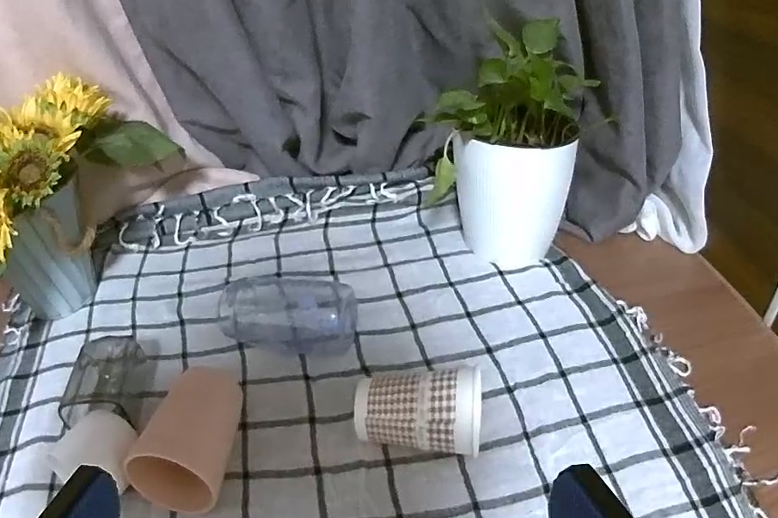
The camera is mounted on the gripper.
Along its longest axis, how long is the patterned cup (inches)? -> roughly 3.7 inches
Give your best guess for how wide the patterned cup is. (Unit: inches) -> roughly 2.3 inches
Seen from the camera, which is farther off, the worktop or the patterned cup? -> the worktop
